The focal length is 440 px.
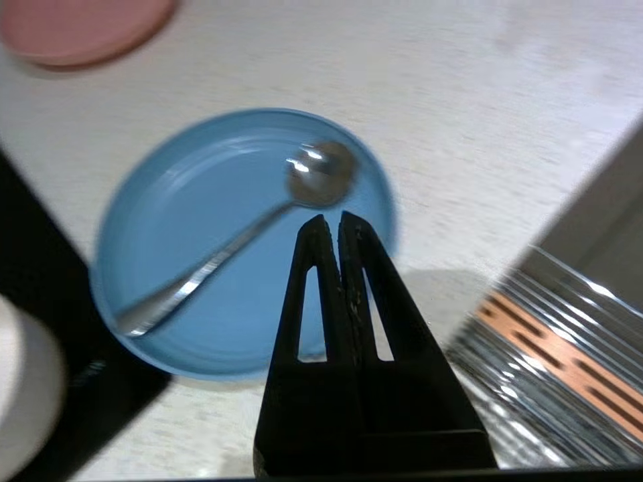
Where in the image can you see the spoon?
[250, 234]

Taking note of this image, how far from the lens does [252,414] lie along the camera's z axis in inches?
9.98

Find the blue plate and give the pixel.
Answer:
(195, 267)

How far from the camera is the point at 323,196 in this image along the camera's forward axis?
29.9cm

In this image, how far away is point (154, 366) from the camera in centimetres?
24.9

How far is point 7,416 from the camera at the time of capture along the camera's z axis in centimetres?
21.0
